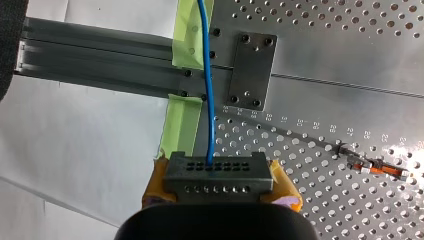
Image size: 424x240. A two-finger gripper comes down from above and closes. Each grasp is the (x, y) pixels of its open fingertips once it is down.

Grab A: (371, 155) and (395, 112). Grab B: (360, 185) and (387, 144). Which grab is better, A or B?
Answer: B

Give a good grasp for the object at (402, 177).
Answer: [[368, 182], [377, 146]]

